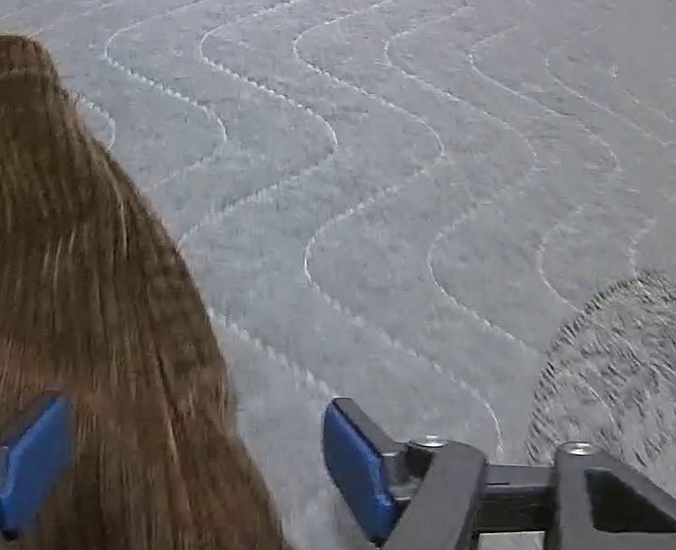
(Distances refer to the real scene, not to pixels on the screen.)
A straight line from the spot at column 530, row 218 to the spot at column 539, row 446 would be 11.7 centimeters long.
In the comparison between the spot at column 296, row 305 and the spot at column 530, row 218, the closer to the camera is the spot at column 296, row 305.
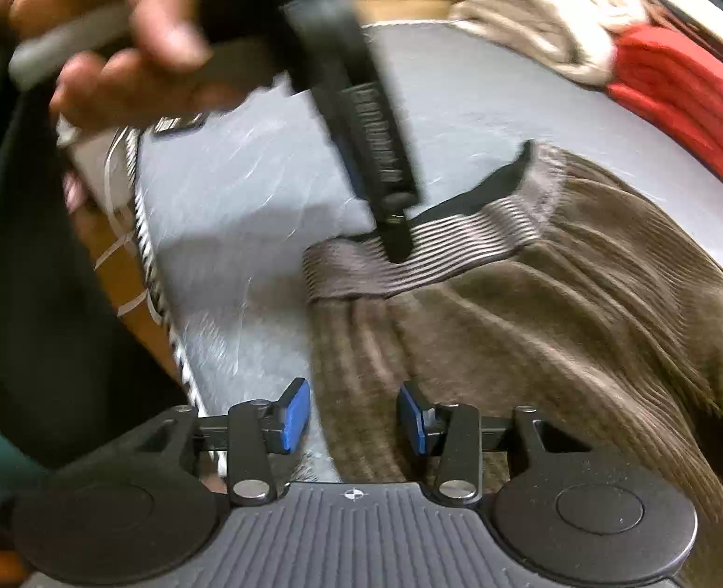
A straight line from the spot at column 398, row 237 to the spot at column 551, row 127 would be 46.1 centimeters long.
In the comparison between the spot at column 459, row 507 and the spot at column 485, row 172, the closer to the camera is the spot at column 459, row 507.
